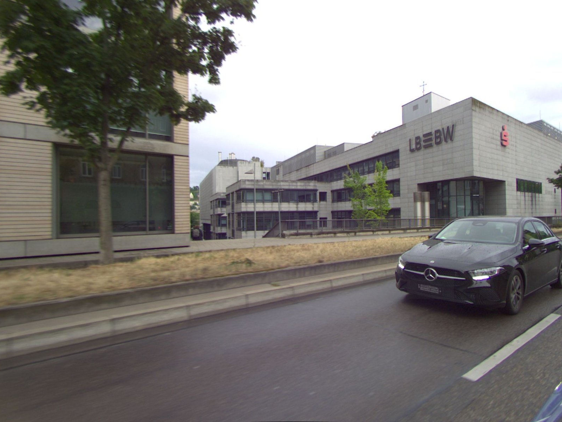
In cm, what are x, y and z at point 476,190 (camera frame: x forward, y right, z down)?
(3626, 2085, -207)

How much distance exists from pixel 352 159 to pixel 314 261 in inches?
1986

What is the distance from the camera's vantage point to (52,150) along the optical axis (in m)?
12.1

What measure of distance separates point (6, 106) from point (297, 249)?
10176 millimetres

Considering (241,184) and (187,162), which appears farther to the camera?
(241,184)

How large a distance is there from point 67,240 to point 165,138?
5781 millimetres

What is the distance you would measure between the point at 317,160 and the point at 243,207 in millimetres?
21101

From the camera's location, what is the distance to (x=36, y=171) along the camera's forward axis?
11.8m

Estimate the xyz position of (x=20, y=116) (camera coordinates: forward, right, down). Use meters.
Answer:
(11.56, -8.38, -2.94)

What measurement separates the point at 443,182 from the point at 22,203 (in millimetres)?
37561

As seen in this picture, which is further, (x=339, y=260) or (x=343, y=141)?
(x=343, y=141)

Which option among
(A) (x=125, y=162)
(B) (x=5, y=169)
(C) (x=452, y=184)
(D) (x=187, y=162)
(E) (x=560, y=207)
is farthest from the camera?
(E) (x=560, y=207)

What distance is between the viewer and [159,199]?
1488 centimetres

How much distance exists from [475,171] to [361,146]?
21903mm

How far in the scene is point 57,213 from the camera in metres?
12.5

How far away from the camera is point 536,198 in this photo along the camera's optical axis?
44.4m

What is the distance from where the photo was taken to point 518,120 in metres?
40.8

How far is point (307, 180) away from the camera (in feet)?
198

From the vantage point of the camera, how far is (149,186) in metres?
14.6

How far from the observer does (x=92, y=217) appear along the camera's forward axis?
1319 centimetres

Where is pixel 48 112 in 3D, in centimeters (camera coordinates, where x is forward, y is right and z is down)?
(799, -519, -211)

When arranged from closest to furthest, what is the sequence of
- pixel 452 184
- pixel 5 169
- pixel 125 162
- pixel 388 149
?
pixel 5 169 → pixel 125 162 → pixel 452 184 → pixel 388 149

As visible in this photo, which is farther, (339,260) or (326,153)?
(326,153)
